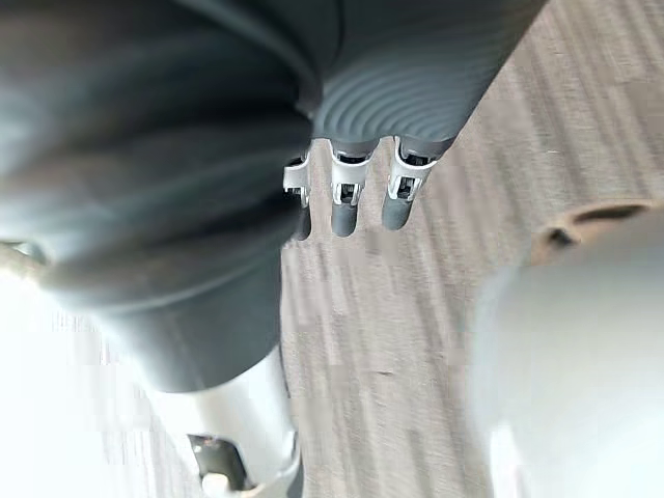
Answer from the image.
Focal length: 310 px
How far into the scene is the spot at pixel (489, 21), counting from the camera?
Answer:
roughly 6.7 cm
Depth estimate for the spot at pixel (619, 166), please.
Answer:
roughly 44.8 cm
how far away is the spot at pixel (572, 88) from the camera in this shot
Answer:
roughly 48.7 cm
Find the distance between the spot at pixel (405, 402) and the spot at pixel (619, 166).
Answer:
roughly 51.1 cm
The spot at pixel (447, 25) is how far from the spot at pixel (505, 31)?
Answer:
roughly 1.8 cm
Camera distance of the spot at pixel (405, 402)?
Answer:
roughly 59.5 cm
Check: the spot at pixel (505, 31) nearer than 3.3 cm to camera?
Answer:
no
